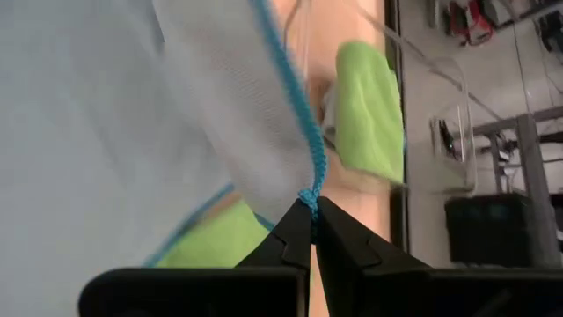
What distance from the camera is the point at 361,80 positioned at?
0.307 m

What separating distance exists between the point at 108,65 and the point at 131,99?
0.030 metres

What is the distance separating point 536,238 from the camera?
5.944ft

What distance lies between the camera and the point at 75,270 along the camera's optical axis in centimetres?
18.2

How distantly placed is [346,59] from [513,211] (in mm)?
2248

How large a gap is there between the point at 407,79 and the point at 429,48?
262.0 centimetres

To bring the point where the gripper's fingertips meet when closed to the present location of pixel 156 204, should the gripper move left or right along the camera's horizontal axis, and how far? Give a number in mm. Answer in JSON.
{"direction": "left", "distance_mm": 108}

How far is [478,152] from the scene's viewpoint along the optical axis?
2649 mm

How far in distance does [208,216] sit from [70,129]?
0.117 m

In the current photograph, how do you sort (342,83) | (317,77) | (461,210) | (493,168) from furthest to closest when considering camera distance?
(493,168)
(461,210)
(317,77)
(342,83)

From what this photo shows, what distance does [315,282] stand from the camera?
29.3 centimetres

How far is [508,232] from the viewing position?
1.904 m

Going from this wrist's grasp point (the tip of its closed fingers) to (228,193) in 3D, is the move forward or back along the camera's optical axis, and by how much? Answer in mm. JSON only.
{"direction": "forward", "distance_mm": 145}

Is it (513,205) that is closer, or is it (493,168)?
(513,205)

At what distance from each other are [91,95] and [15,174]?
0.069 meters

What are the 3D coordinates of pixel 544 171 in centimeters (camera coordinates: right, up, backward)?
(190.6, -8.3, -205.3)

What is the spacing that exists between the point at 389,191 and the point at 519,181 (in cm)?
260.3

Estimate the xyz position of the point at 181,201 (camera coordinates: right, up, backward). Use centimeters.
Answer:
(-8.2, -3.3, -23.0)

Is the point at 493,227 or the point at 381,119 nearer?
the point at 381,119

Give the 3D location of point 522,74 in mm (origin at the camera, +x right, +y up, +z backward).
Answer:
(3045, 1087, -3591)

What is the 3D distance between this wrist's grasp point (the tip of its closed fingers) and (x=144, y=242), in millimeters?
156

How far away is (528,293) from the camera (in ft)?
0.115

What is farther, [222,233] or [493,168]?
[493,168]

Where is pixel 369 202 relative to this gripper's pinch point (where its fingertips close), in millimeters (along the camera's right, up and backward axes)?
(100, -36, -256)

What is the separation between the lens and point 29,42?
7.44 inches

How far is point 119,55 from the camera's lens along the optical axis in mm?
221

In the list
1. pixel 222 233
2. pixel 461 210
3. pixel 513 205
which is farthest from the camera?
pixel 461 210
